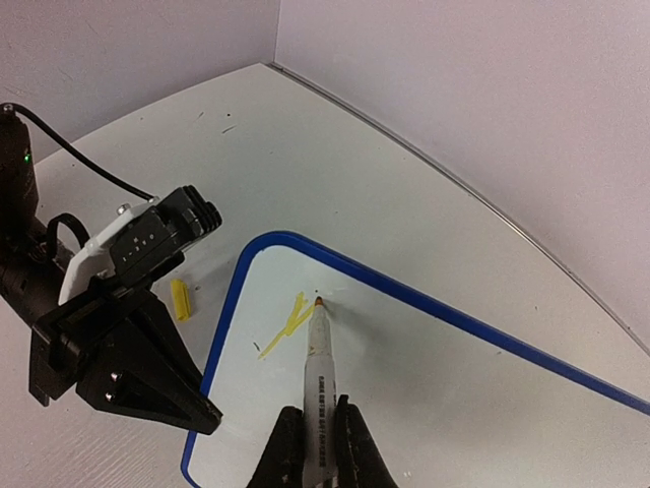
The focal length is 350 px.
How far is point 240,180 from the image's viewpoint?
43.0 cm

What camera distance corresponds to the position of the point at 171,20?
444 mm

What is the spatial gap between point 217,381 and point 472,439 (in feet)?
0.433

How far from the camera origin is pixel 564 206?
1.357 feet

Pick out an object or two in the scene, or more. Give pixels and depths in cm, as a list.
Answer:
- whiteboard (427, 376): 13.8 cm
- pale marker (320, 356): 10.4 cm
- small yellow cap (181, 299): 31.4 cm

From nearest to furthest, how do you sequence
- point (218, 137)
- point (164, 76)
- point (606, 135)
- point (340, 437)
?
point (340, 437), point (606, 135), point (218, 137), point (164, 76)

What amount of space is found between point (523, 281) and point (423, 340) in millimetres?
347

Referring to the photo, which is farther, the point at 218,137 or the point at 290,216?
the point at 218,137

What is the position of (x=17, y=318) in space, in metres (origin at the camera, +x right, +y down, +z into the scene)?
(-0.319, 0.078, 0.272)

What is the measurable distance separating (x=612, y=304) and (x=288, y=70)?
28.74 inches

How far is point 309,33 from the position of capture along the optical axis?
0.570m

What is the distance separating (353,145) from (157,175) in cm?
28.0

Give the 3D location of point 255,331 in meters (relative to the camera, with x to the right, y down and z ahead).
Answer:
(-0.028, 0.039, 0.154)

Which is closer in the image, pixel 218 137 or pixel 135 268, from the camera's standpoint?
pixel 135 268

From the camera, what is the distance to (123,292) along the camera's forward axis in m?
0.176

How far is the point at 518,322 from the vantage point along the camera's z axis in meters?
0.363

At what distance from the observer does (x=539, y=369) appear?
0.124 meters

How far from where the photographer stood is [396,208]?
43.9 cm
